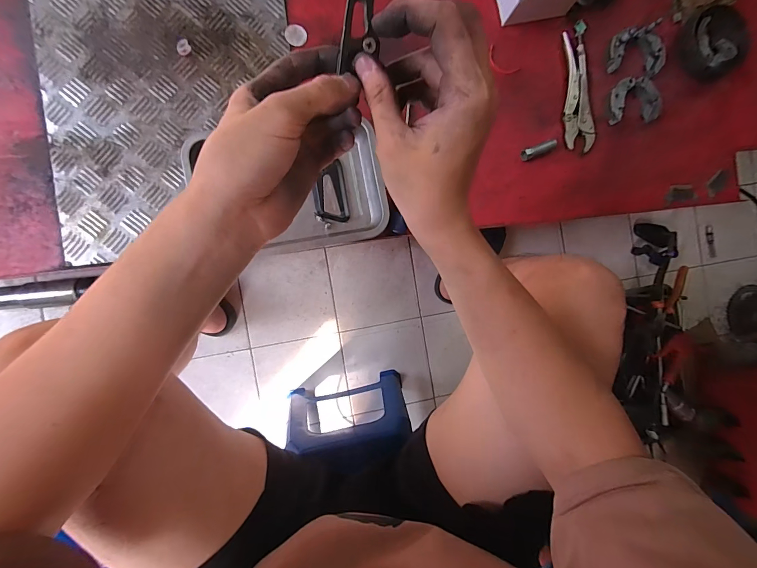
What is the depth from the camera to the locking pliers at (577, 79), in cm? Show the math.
Edges: (575, 24), (586, 153)
Physical size across the line of sight ≈ 25.5 cm
Size in pixels = √((586 − 575)² + (153 − 24)²) = 129 px
Focal length ≈ 340 px
Depth = focal length × physical size / size in pixels = 340 × 25.5 / 129 = 67.2 cm
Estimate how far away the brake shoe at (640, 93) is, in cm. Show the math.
Edges: (607, 102), (662, 103)
Physical size across the line of sight ≈ 10.9 cm
Size in pixels = √((662 − 607)² + (103 − 102)²) = 55 px
Depth = focal length × physical size / size in pixels = 340 × 10.9 / 55 = 67.4 cm
